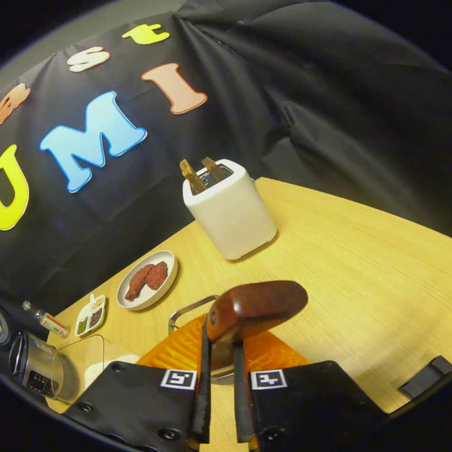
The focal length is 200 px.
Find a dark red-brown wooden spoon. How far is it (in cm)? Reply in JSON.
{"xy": [257, 306], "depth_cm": 6.9}
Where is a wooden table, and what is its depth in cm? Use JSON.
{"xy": [385, 275], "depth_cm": 19.0}
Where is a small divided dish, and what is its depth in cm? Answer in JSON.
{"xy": [90, 314], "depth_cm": 47.0}
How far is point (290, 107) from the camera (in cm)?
62.4
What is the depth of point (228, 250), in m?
0.36
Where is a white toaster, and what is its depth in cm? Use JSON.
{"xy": [231, 210], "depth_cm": 31.8}
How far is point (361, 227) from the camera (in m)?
0.28
